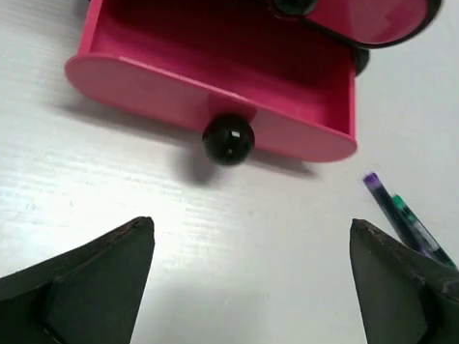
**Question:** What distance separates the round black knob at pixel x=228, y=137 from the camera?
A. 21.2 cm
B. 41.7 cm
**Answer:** A

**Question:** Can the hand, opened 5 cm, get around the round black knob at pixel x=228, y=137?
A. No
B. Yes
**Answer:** B

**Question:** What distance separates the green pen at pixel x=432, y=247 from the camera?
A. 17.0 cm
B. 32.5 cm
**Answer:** B

